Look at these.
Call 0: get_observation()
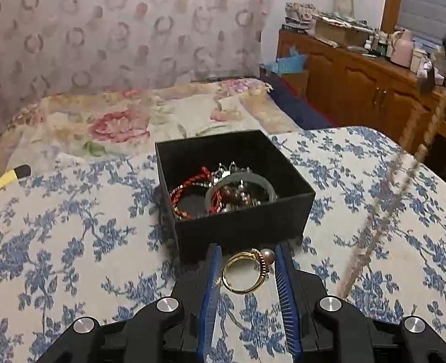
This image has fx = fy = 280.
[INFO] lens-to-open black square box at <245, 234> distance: 10 in
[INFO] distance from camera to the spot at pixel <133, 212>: 12 in
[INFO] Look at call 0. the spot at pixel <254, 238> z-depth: 10 in
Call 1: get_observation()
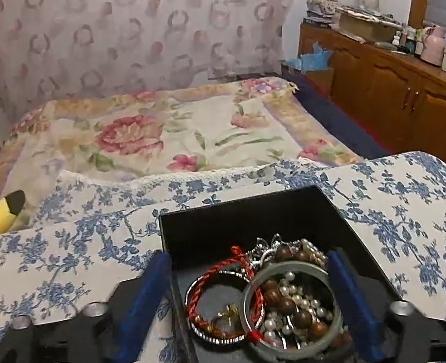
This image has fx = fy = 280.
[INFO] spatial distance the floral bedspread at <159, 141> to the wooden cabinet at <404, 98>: 50 in
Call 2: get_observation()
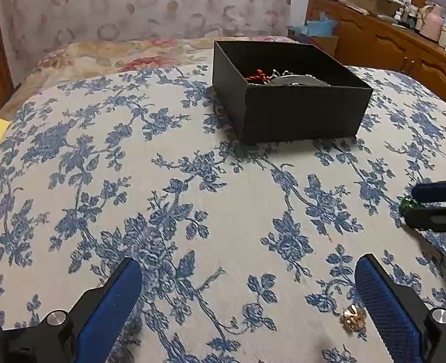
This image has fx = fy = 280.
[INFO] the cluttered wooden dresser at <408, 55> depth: 47 in
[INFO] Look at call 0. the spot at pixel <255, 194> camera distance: 12 in
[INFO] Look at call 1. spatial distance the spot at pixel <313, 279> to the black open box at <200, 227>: 4 in
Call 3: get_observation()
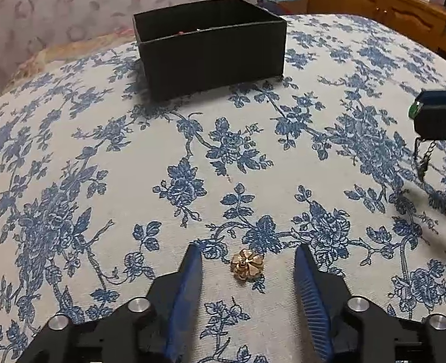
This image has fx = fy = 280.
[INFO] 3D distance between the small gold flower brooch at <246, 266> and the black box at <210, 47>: 7 in
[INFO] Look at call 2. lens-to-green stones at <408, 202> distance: 7 in
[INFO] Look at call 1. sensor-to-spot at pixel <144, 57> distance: 69 in
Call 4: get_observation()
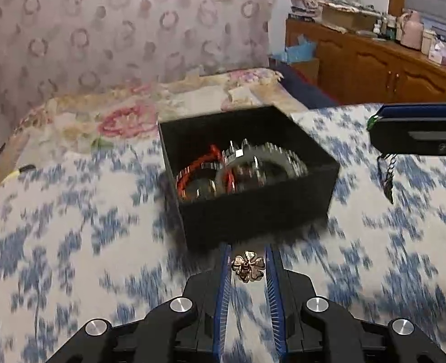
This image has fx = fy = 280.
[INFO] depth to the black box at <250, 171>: 11 in
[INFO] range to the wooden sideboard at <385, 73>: 51 in
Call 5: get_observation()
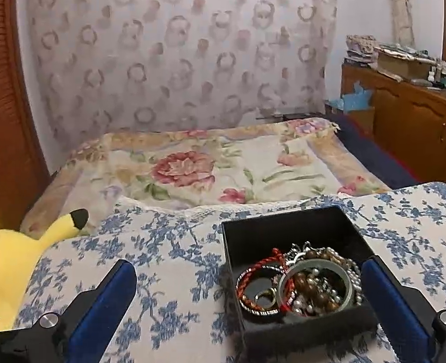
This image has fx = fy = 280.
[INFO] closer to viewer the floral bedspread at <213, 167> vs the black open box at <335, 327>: the black open box
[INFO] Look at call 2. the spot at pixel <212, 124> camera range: 10 in
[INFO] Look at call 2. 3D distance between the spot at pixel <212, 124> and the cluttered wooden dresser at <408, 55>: 61 in
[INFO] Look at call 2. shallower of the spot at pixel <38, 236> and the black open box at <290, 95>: the spot at pixel <38, 236>
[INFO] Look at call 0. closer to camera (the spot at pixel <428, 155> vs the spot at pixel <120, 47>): the spot at pixel <428, 155>
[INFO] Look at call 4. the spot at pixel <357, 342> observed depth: 2 in
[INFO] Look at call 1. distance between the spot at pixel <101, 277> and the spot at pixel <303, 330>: 7 in
